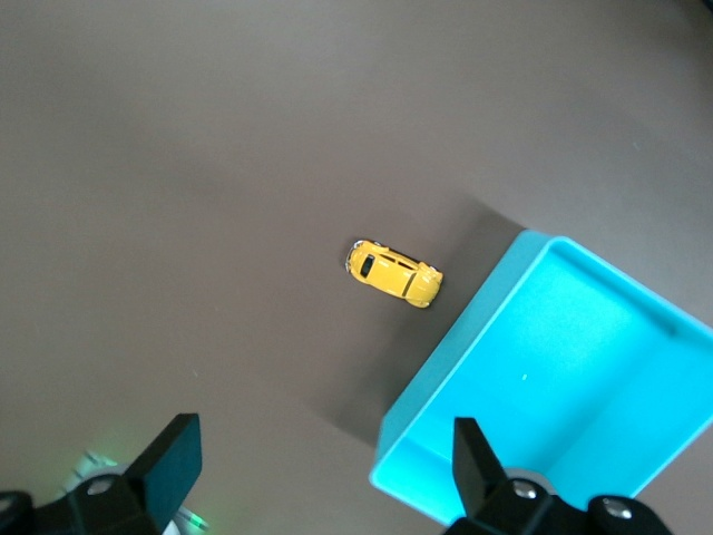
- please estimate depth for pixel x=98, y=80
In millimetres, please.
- It's about 463 millimetres away.
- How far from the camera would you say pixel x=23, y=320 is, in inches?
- 21.5 inches, roughly.
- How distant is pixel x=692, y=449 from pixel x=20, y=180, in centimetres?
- Close to 87.4 centimetres.
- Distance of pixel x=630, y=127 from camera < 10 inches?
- no
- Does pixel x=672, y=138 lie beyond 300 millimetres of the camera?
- yes
